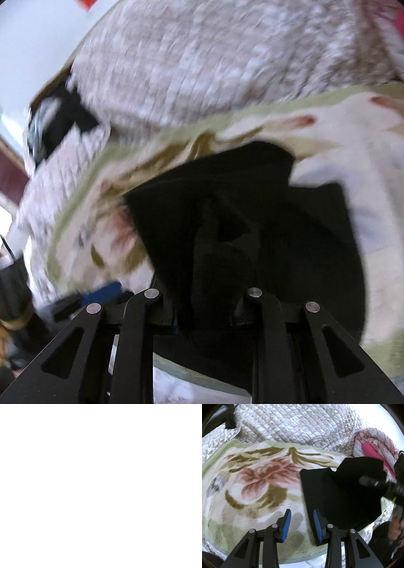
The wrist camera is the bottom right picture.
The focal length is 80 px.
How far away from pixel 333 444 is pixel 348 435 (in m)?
0.16

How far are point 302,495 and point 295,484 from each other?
37 mm

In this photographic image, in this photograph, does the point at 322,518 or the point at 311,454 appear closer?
the point at 322,518

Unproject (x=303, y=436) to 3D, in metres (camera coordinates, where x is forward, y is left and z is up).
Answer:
(0.377, -0.007, 0.324)

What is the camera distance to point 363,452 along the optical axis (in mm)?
401

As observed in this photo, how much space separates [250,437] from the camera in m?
0.31

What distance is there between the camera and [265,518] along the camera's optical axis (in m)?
0.13

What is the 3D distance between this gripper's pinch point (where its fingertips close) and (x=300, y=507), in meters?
0.03

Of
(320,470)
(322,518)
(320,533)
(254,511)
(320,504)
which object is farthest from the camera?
(320,470)

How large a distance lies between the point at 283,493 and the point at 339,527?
0.15m

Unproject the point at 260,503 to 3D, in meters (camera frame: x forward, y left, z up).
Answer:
(0.151, 0.089, -0.027)

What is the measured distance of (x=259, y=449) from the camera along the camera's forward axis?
25.5 centimetres

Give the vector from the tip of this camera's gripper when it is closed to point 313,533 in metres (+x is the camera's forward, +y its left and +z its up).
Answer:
(0.001, -0.021, -0.047)

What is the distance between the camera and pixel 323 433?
372 millimetres

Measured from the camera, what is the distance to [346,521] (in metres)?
0.15

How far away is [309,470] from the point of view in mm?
239

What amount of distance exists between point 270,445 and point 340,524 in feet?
1.33

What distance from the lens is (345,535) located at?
0.06 metres

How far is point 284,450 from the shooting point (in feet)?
1.03

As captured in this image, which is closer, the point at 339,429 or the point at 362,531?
the point at 362,531

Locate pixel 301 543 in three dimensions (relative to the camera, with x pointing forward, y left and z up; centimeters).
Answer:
(11.6, 0.0, -9.5)

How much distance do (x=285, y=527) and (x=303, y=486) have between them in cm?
12.7

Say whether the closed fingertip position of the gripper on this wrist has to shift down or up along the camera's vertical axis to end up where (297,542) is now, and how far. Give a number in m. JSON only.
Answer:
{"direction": "down", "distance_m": 0.057}

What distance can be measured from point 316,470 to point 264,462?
0.619 feet

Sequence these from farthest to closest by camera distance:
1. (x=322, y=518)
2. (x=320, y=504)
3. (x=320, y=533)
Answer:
1. (x=320, y=504)
2. (x=322, y=518)
3. (x=320, y=533)

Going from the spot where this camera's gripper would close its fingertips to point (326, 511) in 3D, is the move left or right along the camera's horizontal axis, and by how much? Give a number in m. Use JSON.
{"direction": "right", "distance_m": 0.053}

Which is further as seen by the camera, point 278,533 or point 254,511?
point 254,511
